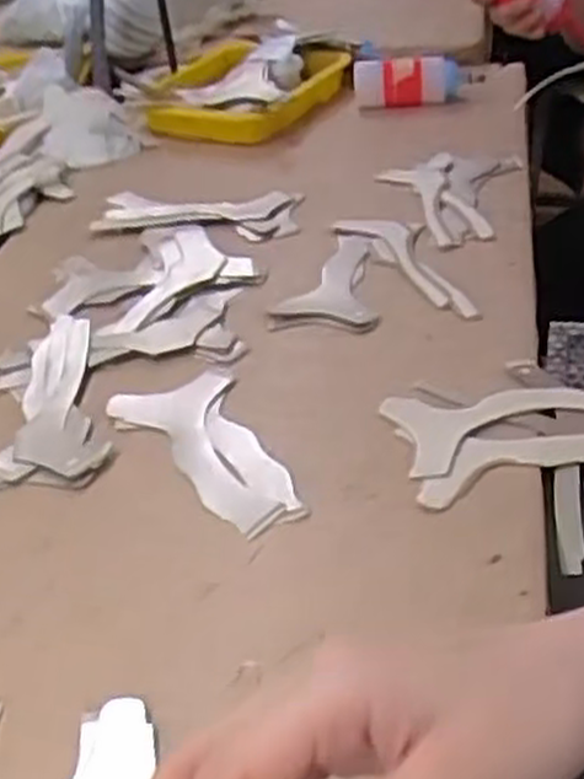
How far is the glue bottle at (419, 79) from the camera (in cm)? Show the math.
Opposite edges: (353, 85), (471, 77)
Physical size ≈ 14.4 cm
Apparent size = √((471 − 353)² + (85 − 77)²) = 118 px
Focal length ≈ 980 px
Distance from the camera = focal length × physical size / apparent size = 980 × 14.4 / 118 = 119.6 cm
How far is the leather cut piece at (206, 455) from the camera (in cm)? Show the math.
Opposite edges: (108, 401), (305, 514)
Physical size ≈ 16.4 cm
Apparent size = √((305 − 108)² + (514 − 401)²) = 227 px
Distance from the camera = focal length × physical size / apparent size = 980 × 16.4 / 227 = 70.8 cm
